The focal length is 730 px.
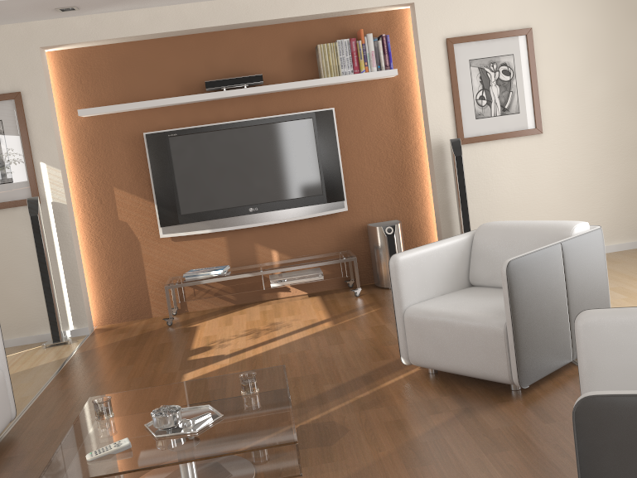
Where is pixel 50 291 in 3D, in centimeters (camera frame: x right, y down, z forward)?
(-207, 40, 574)

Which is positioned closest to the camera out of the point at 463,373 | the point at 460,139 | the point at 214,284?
the point at 463,373

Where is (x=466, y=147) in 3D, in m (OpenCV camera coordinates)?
(1.25, -0.77, 6.14)

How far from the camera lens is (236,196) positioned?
6.16m

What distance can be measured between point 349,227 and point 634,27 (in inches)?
116

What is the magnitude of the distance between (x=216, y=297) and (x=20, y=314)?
1.57m

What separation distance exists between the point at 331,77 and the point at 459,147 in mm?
1194

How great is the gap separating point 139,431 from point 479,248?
219 cm

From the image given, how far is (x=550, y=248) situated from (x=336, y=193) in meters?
2.89

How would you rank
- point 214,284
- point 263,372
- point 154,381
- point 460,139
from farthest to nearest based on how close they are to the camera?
1. point 214,284
2. point 460,139
3. point 154,381
4. point 263,372

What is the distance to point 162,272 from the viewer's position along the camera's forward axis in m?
6.28

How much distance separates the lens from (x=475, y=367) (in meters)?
3.57

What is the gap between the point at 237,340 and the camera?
5.20 m

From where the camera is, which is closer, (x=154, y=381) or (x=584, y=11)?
(x=154, y=381)

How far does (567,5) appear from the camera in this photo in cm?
607

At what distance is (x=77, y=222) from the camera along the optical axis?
6159 millimetres

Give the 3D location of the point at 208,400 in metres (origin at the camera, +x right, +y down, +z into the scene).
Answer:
(-0.46, 0.68, 3.12)

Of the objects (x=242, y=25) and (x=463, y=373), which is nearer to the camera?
(x=463, y=373)

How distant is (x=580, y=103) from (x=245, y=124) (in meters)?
2.84

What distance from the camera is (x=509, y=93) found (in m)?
6.10

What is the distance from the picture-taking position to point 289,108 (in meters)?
6.21

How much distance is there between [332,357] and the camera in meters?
4.48

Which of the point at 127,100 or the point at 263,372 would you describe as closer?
the point at 263,372
